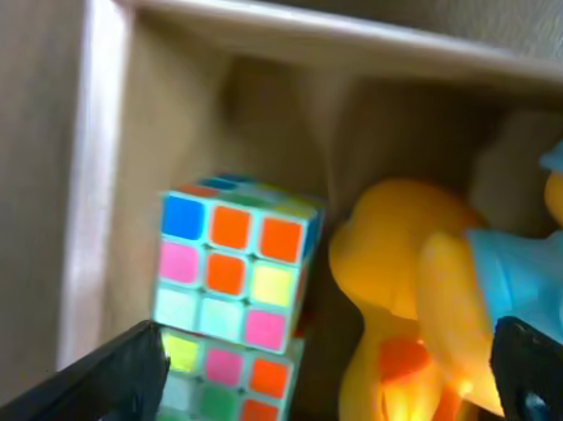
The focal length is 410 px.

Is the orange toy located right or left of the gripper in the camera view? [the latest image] Right.
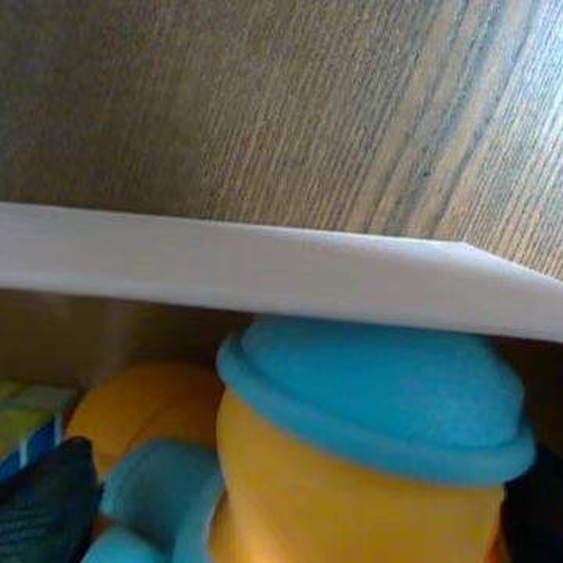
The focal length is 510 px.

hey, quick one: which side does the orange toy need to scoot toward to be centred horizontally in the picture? Right.
